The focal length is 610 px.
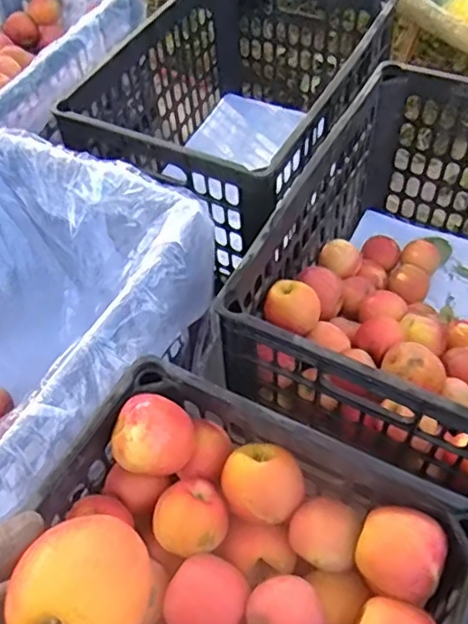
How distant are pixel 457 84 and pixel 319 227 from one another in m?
0.267

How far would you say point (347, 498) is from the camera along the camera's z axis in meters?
0.565

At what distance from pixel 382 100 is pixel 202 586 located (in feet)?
2.278

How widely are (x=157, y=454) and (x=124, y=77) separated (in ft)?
2.261

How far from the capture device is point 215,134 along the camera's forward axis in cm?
122.4

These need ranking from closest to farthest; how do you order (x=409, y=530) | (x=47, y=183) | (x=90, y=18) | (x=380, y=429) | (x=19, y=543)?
(x=19, y=543) → (x=409, y=530) → (x=380, y=429) → (x=47, y=183) → (x=90, y=18)

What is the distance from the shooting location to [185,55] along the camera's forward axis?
1.109m

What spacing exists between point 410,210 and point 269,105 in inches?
16.47

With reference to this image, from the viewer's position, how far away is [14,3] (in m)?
1.244

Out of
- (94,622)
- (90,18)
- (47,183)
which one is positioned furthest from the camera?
(90,18)

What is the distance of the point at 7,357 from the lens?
34.70 inches

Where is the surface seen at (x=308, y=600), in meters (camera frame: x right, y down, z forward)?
(0.059, 0.230, 0.489)

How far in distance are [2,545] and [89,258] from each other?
617mm

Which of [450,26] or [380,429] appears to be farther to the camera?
[450,26]

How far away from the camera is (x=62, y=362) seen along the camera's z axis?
0.586 m

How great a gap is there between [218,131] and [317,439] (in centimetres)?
85.1

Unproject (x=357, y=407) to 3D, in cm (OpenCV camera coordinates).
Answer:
(12.8, 9.9, 64.0)

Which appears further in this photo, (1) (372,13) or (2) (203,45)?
(2) (203,45)

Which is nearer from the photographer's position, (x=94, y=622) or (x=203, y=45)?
(x=94, y=622)

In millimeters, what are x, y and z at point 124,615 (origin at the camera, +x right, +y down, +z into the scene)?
(-47, 130, 260)

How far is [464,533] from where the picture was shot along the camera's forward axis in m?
0.489

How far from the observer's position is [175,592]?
0.499 m

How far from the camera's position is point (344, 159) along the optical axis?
0.840 meters
